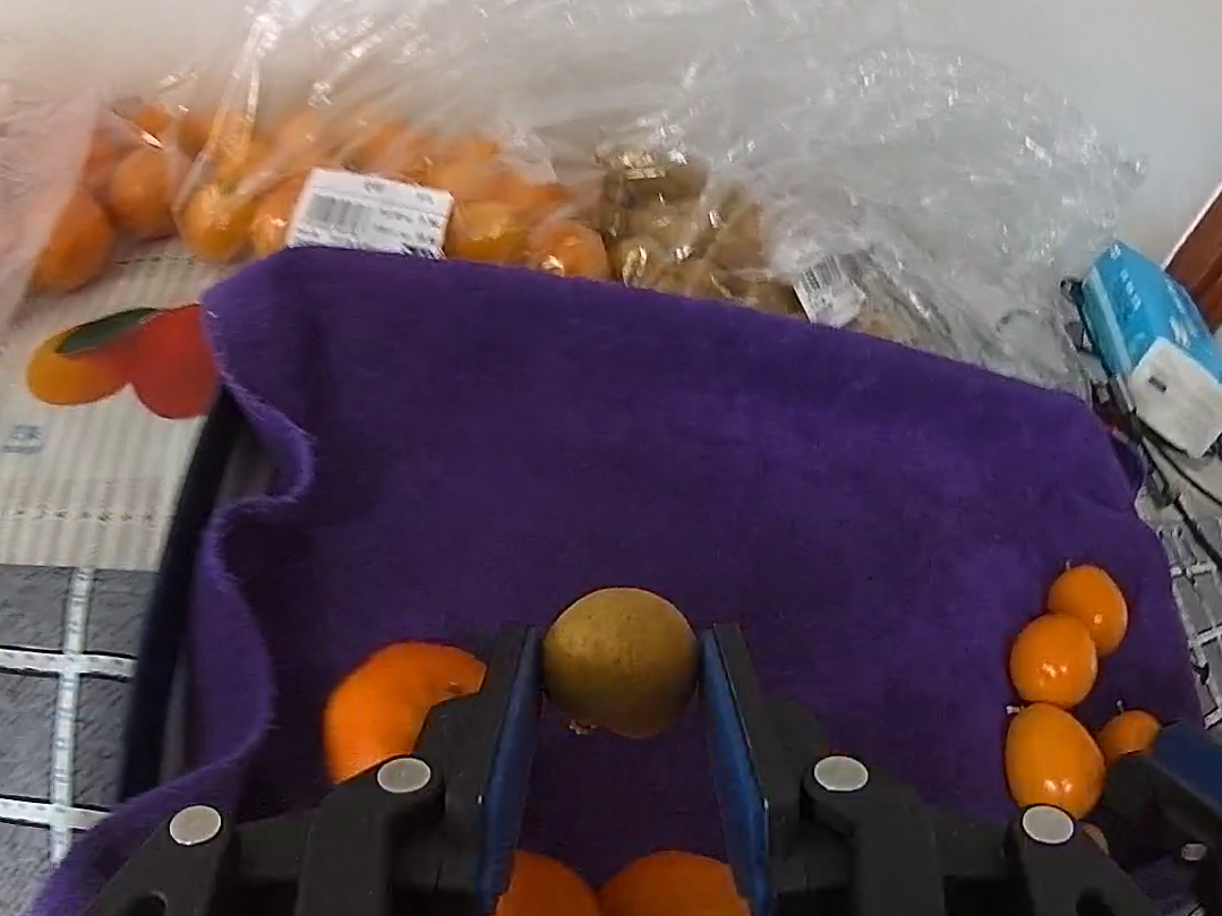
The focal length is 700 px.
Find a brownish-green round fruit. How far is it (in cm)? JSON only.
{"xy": [620, 658], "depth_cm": 10.7}
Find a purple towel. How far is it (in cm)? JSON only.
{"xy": [488, 443], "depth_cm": 20.3}
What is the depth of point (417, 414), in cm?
19.8
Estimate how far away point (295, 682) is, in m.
0.143
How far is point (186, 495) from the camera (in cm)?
13.6
